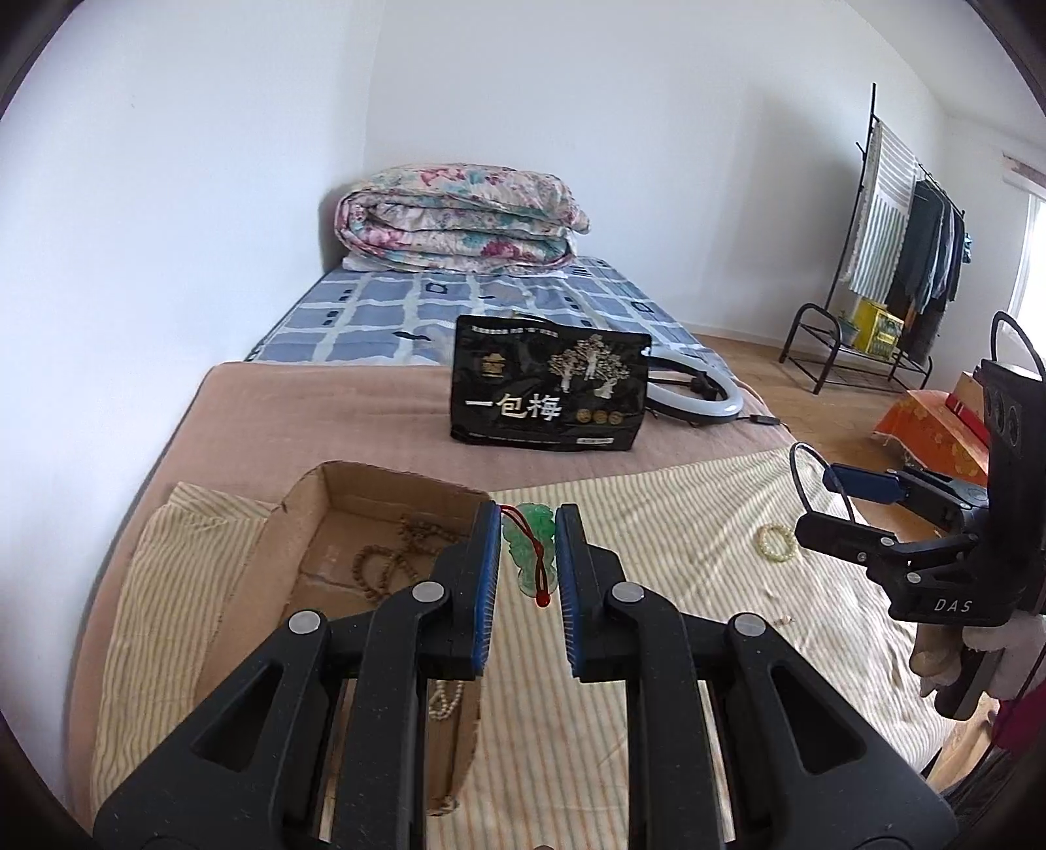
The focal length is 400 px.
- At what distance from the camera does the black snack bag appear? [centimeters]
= 47.0
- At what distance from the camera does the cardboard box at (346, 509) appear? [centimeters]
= 35.4
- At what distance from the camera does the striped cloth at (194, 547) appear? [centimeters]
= 27.3
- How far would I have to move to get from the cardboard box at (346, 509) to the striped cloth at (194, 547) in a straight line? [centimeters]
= 17.0
